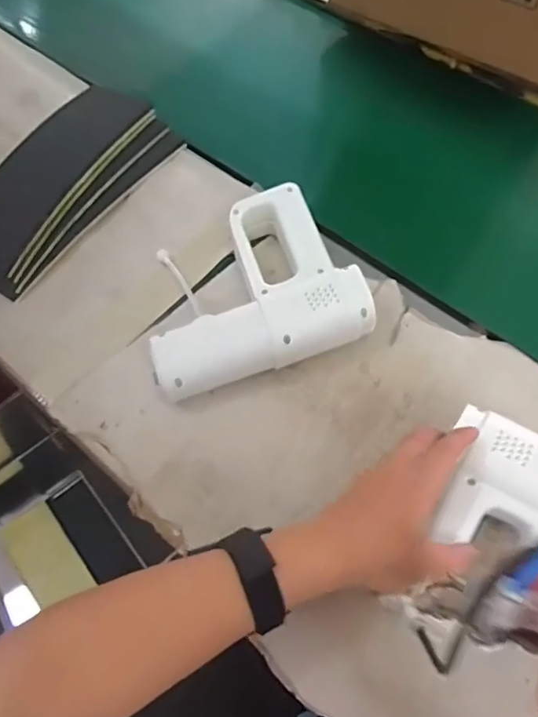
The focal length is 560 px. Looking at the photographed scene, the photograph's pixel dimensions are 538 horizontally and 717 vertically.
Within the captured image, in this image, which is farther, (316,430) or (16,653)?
(316,430)

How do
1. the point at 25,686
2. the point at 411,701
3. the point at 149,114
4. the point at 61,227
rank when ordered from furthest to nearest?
1. the point at 149,114
2. the point at 61,227
3. the point at 411,701
4. the point at 25,686

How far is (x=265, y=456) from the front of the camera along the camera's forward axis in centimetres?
51.7

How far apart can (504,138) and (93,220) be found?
1.947 feet

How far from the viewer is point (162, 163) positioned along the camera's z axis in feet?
2.263

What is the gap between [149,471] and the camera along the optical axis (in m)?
0.498

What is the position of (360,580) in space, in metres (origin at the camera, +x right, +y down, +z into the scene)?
(0.059, 0.144, 0.371)

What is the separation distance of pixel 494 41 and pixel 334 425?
560mm

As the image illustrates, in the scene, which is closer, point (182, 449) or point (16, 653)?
point (16, 653)

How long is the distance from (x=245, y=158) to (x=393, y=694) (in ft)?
2.026

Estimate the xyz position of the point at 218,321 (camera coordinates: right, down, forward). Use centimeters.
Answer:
(-4.6, -3.4, 51.0)

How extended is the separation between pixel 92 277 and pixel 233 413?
220mm

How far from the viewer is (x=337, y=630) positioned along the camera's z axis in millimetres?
436

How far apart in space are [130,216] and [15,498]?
817mm

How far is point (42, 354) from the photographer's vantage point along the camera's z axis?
21.58 inches

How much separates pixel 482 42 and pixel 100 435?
2.263ft

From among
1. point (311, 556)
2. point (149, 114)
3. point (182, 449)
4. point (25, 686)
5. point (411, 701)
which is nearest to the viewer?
point (25, 686)

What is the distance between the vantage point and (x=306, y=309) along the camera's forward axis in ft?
1.682

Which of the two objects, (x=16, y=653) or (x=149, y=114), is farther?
(x=149, y=114)

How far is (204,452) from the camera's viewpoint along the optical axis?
51.1 centimetres

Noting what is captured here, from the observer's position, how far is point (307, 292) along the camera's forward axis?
0.522 metres

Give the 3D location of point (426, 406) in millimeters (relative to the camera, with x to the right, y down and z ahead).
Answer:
(150, 46, 540)

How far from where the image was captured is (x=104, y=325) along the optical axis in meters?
0.571
